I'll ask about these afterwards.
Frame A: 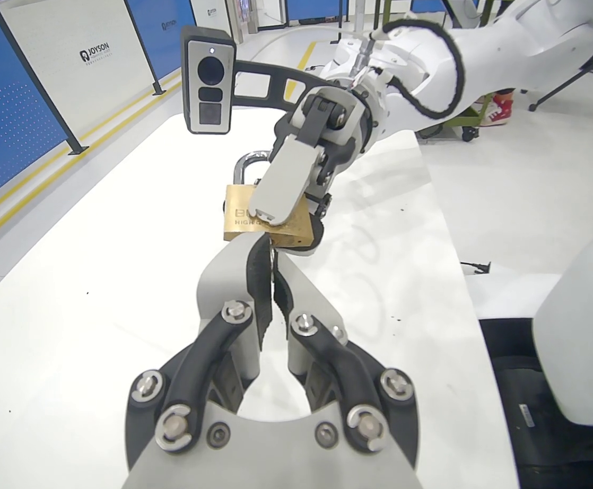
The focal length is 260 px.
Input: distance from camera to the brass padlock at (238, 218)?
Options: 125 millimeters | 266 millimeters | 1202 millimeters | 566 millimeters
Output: 125 millimeters
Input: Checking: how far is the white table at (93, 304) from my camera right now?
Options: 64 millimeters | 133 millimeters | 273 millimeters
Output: 273 millimeters
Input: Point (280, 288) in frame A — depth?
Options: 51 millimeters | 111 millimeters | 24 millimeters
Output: 111 millimeters
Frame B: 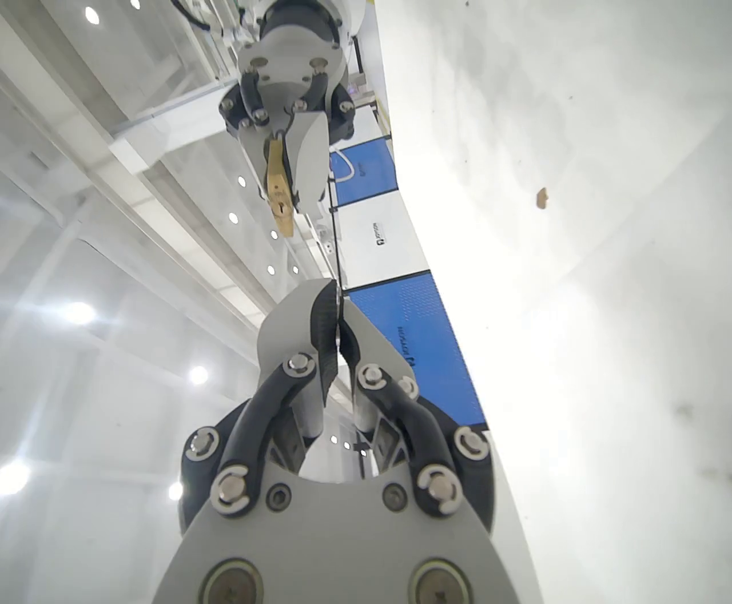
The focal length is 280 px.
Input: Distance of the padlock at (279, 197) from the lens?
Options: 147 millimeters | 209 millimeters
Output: 147 millimeters
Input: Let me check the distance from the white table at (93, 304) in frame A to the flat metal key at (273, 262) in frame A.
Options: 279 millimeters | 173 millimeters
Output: 279 millimeters
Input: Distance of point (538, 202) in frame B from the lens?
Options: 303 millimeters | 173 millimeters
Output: 173 millimeters
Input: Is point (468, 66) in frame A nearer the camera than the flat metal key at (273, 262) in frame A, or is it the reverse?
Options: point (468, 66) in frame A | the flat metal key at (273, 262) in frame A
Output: the flat metal key at (273, 262) in frame A
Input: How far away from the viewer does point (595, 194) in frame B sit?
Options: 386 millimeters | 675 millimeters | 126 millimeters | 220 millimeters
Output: 126 millimeters
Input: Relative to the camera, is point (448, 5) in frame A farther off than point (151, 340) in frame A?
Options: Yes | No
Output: Yes
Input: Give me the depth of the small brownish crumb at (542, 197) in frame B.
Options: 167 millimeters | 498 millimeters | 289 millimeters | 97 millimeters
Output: 167 millimeters
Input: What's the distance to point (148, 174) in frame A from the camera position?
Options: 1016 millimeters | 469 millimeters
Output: 469 millimeters
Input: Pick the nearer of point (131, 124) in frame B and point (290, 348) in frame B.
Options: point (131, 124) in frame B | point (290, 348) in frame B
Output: point (290, 348) in frame B
